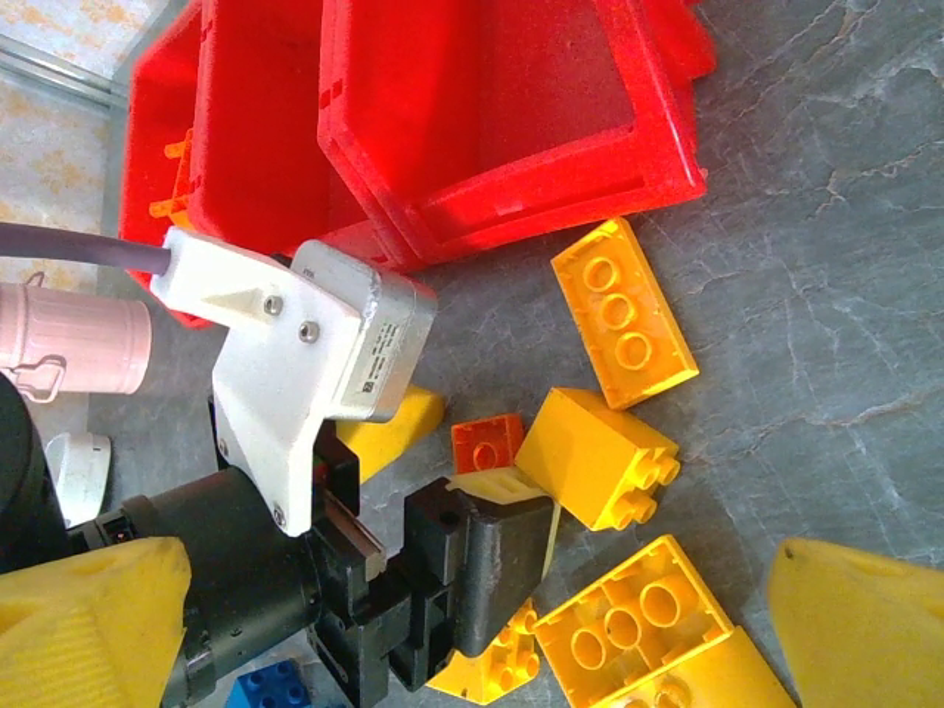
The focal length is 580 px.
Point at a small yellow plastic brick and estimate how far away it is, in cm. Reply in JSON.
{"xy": [634, 342], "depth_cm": 20.2}
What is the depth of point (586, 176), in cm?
18.9
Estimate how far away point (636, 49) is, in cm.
15.2
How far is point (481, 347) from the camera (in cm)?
26.3
